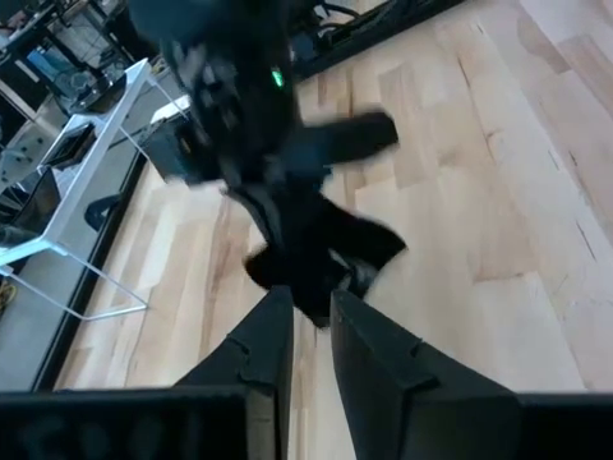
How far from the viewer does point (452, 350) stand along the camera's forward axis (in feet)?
0.98

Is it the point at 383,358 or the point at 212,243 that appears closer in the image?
the point at 383,358

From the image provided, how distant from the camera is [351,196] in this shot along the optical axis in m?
0.44

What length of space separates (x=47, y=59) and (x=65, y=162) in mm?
3903

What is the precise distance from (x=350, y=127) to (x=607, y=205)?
0.21 m

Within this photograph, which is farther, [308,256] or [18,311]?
[18,311]

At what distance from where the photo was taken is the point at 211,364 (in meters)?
0.07

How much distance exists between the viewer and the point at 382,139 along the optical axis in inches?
9.38

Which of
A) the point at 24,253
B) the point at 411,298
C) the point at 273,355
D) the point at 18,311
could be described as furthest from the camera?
the point at 18,311

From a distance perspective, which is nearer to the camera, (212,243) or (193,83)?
(193,83)

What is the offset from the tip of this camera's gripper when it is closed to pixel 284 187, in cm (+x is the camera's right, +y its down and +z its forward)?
(-1.7, -4.7, 15.5)

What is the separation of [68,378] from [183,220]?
246mm

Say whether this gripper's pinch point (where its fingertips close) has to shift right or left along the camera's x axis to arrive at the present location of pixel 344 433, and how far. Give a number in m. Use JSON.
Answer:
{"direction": "right", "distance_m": 0.025}

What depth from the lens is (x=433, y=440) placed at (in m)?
0.05

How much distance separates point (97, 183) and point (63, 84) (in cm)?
365.7

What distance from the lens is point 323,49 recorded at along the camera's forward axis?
631mm

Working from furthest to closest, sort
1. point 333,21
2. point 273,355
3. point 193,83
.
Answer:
point 333,21 > point 193,83 > point 273,355

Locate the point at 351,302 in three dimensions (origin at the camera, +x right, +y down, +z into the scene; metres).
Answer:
(0.010, 0.017, 0.097)

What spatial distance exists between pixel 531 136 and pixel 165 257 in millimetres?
434

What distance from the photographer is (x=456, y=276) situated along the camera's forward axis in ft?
1.08

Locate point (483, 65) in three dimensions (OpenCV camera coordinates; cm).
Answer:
(19.3, -18.0, 46.7)

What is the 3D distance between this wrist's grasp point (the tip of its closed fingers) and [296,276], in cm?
18.4

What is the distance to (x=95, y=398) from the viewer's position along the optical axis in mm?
34

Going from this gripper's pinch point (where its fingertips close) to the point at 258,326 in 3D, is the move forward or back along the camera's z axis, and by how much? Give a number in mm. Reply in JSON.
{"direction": "back", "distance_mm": 29}

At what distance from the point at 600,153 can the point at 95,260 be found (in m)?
0.61

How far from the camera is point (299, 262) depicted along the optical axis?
0.963ft

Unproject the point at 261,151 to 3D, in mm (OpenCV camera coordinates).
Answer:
(-28, -48, 254)
